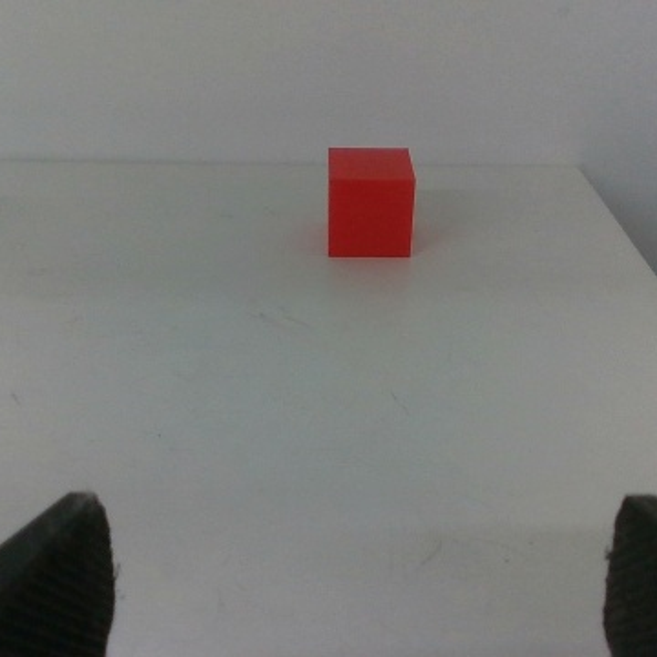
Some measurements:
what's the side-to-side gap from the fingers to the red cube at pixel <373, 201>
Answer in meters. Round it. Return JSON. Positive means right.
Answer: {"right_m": 0.02}
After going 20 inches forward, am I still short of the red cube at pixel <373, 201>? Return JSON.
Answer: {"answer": false}
